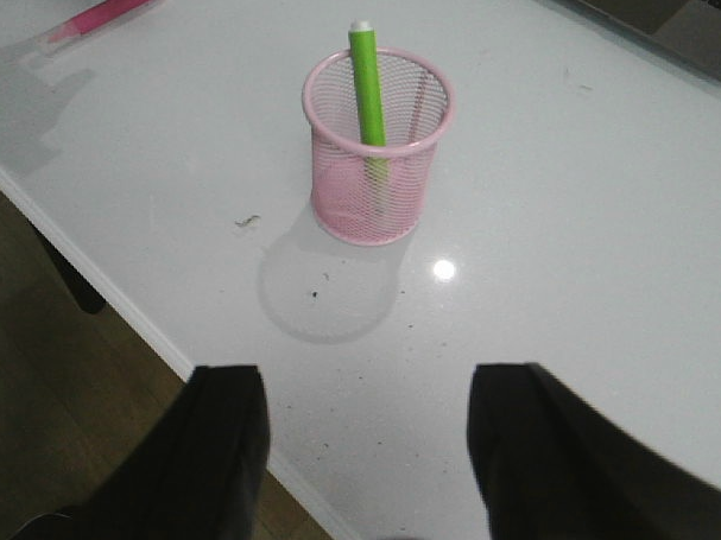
The real-world distance between the point at <334, 90> and the point at <570, 100> is approximately 0.227 m.
The point at <719, 472> is at a depth of 0.334 m.
From the point at <454, 483> to the point at <569, 223> it is 0.201 m.
Seen from the camera, the point at <454, 483> lies at a depth of 0.323 m.
The distance from the camera to the point at <95, 255> comes out to 0.384 m.
